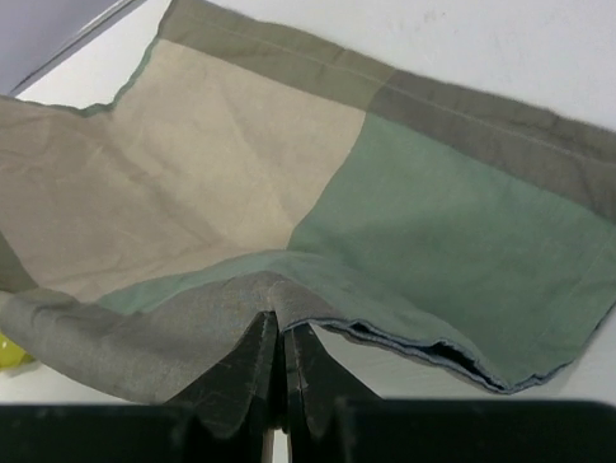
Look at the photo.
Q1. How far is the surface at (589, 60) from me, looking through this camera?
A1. Estimated at 33.2 cm.

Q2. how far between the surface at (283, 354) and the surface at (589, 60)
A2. Estimated: 32.1 cm.

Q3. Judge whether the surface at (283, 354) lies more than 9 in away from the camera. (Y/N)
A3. N

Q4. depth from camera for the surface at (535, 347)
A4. Approximately 30.2 cm.

